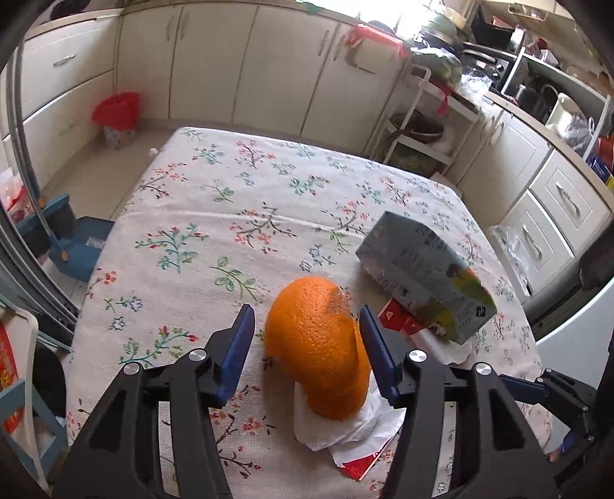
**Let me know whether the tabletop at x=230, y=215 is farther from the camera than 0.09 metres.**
yes

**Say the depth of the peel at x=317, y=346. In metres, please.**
approximately 0.106 metres

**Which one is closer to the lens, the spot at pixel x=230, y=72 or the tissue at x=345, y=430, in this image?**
the tissue at x=345, y=430

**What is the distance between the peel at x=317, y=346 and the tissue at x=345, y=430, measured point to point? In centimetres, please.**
approximately 6.1 centimetres

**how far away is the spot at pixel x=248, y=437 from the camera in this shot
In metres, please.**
approximately 0.095 metres

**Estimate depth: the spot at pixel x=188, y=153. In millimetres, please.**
approximately 227 millimetres

